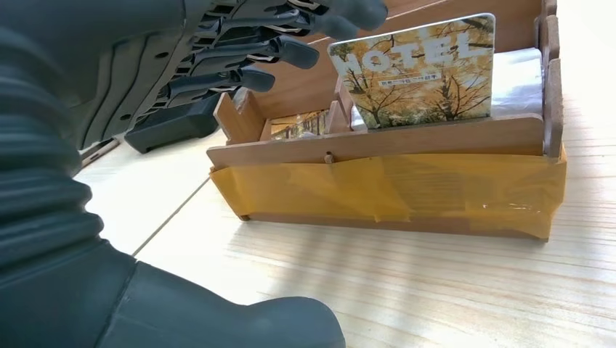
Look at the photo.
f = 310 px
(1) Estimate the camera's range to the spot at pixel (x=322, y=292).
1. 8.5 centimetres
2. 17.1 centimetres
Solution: 2. 17.1 centimetres
